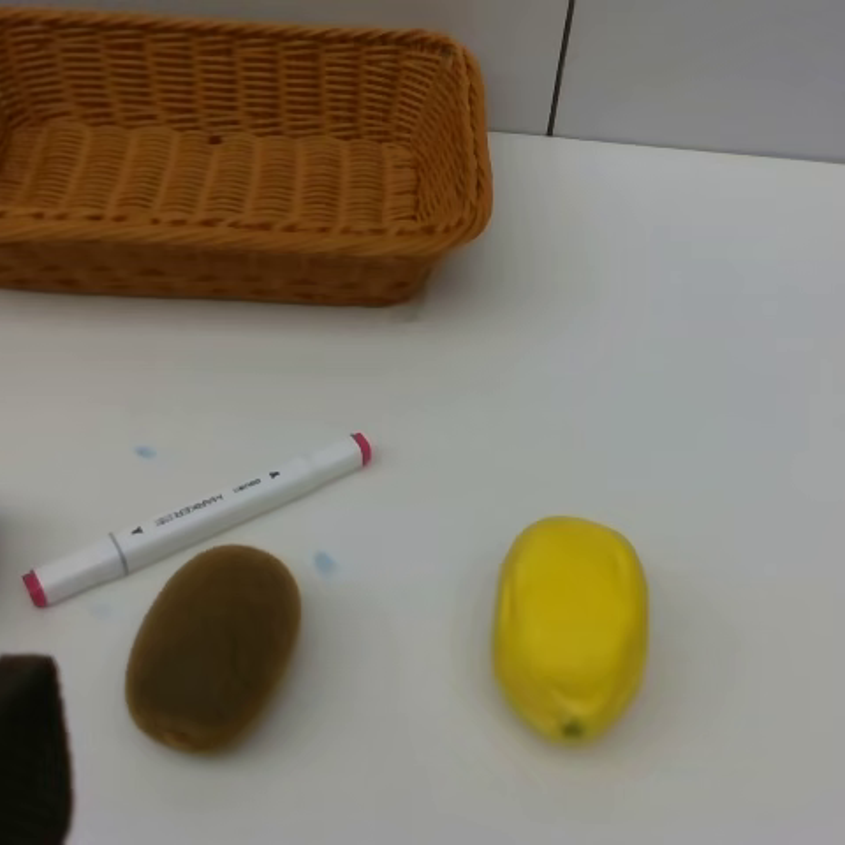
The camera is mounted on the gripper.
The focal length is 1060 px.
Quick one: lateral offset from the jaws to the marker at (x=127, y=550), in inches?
5.1 inches left
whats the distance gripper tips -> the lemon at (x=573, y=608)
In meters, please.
0.276 meters
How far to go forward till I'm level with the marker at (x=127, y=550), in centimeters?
28.3 centimeters
